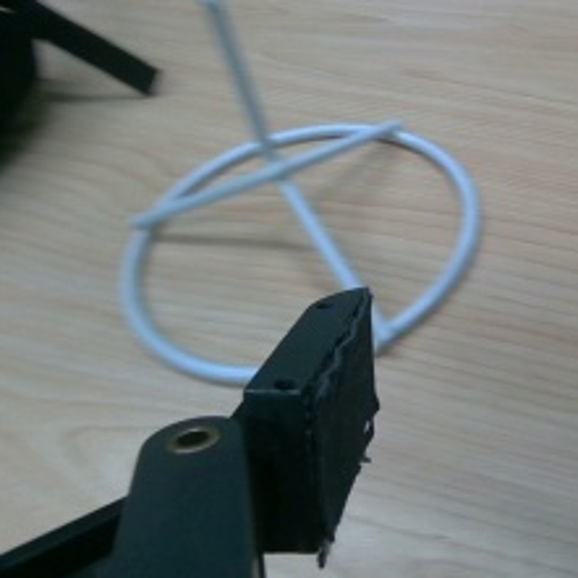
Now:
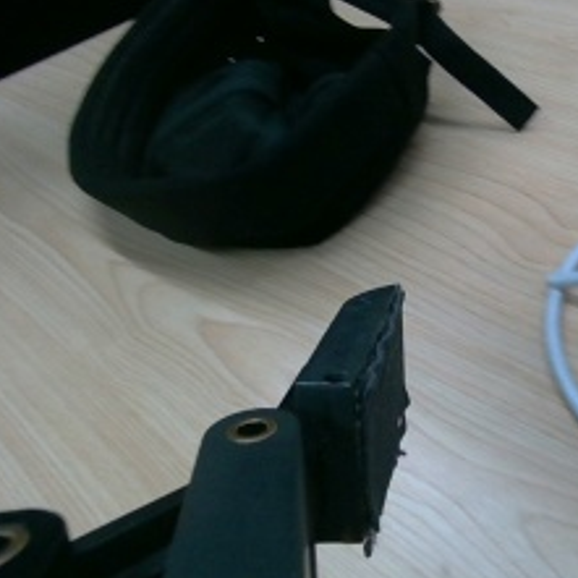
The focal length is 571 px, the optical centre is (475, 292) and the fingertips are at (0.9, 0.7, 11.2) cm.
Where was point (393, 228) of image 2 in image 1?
out of view
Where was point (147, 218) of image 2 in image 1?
out of view
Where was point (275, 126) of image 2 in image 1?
out of view
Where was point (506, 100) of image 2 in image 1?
[123, 67]
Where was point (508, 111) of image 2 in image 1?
[133, 78]
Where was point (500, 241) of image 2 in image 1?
[105, 200]
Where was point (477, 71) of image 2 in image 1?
[83, 41]
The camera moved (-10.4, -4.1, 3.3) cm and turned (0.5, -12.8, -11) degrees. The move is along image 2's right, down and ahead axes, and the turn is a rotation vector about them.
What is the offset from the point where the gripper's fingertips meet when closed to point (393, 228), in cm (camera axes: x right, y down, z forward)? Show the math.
Match in image 1: out of view, so can't triangulate
Estimated depth ≈ 25.7 cm
Right of the camera = (x - centre x) × depth / focal length = (393 - 475) × 25.7 / 571 = -3.7 cm
Down from the camera = (y - centre y) × depth / focal length = (228 - 292) × 25.7 / 571 = -2.9 cm
Offset = (right, down, depth) - fingertips = (-3.7, -2.9, 25.7) - (0.9, 0.7, 11.2) = (-4.6, -3.6, 14.5) cm
Is that point where the fingertips would close? no
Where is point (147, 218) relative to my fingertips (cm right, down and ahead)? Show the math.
Match in image 1: out of view, so can't triangulate
Estimated depth ≈ 24.5 cm
Right of the camera = (x - centre x) × depth / focal length = (147 - 475) × 24.5 / 571 = -14.1 cm
Down from the camera = (y - centre y) × depth / focal length = (218 - 292) × 24.5 / 571 = -3.2 cm
Offset = (right, down, depth) - fingertips = (-14.1, -3.2, 24.5) - (0.9, 0.7, 11.2) = (-15.0, -3.9, 13.3) cm
Is that point where the fingertips would close? no
